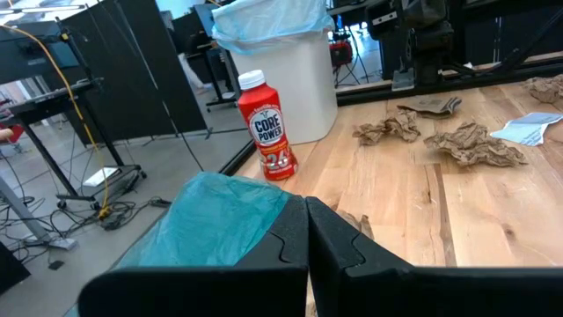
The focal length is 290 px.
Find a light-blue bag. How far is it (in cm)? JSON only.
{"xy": [259, 25], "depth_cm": 48.5}
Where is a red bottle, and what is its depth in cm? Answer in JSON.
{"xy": [259, 100], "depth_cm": 43.1}
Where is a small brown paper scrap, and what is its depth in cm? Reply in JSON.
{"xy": [470, 145], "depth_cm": 41.7}
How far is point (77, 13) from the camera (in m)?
3.108
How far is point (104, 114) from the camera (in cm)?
380.8
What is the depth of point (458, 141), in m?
0.425
